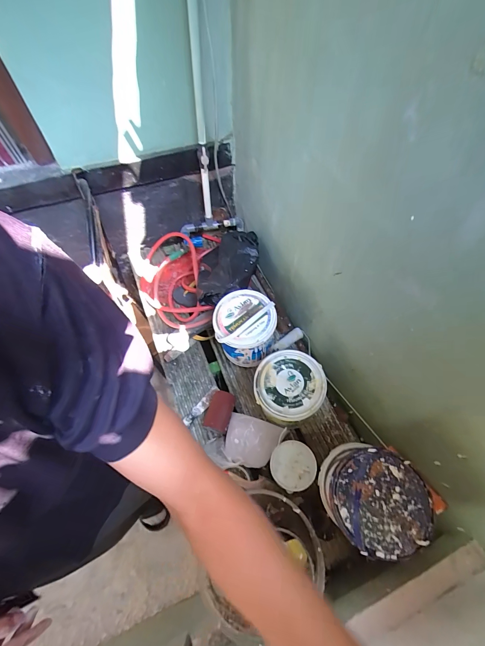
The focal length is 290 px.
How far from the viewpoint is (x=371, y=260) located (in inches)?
22.07

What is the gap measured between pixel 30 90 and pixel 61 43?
0.13m

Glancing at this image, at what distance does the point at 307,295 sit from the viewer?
81.2 centimetres

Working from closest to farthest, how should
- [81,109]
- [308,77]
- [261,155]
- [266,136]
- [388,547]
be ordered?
[388,547], [308,77], [81,109], [266,136], [261,155]

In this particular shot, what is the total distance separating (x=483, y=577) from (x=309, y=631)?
1.542ft

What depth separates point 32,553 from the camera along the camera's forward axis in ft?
1.24

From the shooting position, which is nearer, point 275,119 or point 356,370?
point 356,370

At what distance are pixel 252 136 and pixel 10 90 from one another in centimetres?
66.2

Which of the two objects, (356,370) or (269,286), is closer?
(356,370)

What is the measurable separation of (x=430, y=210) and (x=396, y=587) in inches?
24.61

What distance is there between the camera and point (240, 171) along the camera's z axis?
3.278 ft

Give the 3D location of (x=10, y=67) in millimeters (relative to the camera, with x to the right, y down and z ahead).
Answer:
(-511, -562, 652)

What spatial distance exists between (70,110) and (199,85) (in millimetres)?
329

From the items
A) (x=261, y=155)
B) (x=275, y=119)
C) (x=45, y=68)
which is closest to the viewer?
(x=45, y=68)

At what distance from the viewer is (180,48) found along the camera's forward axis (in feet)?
2.31

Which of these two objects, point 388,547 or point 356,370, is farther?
point 356,370

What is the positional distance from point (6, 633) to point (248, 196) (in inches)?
45.20

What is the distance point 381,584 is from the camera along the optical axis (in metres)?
0.53

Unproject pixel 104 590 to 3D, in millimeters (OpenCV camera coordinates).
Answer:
(-524, 1016, 1105)

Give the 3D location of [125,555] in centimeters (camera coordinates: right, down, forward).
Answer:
(-45.8, 91.6, 114.8)

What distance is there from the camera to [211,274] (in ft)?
3.14

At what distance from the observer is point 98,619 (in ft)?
3.53

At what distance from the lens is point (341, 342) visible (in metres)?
0.77
